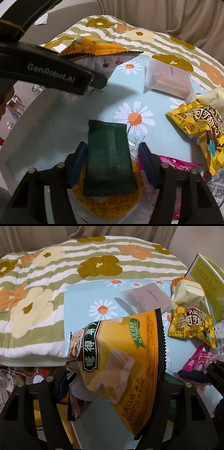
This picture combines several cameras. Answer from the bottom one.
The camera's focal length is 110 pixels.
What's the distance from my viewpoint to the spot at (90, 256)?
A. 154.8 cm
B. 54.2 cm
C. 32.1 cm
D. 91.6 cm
B.
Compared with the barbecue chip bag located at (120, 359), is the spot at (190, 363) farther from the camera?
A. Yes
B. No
A.
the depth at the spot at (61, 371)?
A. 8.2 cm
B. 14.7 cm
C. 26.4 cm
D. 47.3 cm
A.
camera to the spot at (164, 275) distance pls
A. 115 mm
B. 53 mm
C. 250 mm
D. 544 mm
D.
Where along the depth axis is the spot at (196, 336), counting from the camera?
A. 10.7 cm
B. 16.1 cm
B.
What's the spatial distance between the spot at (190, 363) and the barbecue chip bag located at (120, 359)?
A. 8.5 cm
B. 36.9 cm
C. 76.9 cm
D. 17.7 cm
D.
